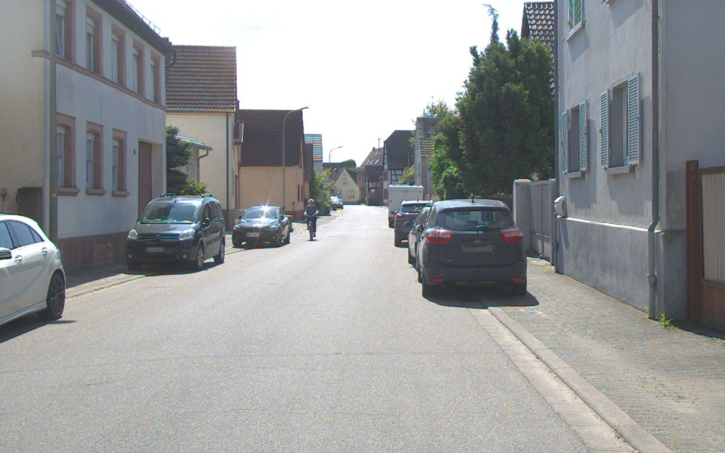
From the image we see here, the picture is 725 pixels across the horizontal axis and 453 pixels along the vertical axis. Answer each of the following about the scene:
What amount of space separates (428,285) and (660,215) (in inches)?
178

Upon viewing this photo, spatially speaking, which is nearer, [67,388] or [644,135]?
[67,388]

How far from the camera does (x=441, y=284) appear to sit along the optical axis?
13791mm

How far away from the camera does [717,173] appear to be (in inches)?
366

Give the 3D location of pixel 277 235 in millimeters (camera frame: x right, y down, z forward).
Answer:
(-3282, 317, 31361)

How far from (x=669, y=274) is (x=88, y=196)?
14.8 metres

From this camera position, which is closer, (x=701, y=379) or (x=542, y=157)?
(x=701, y=379)

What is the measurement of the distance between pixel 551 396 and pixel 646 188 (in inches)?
203

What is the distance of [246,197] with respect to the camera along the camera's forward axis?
66.7m

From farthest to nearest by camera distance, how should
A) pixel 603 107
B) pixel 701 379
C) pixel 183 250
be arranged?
1. pixel 183 250
2. pixel 603 107
3. pixel 701 379

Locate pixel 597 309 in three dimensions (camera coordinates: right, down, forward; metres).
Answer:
(3.29, 1.10, 11.23)

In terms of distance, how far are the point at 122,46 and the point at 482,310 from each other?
15236 mm

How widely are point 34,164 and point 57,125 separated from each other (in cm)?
96

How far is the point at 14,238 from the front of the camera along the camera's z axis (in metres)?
10.2

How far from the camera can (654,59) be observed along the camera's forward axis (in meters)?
10.5

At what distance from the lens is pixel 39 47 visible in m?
17.7

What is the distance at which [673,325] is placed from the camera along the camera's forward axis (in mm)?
9610

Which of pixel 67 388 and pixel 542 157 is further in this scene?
pixel 542 157

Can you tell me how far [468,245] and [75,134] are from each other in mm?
10803

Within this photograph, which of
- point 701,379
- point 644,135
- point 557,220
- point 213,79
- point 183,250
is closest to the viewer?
point 701,379

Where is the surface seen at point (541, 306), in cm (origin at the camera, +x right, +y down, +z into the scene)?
(271, 116, 1223)

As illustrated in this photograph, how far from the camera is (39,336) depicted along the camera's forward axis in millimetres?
9876

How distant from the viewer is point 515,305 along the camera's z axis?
40.5ft
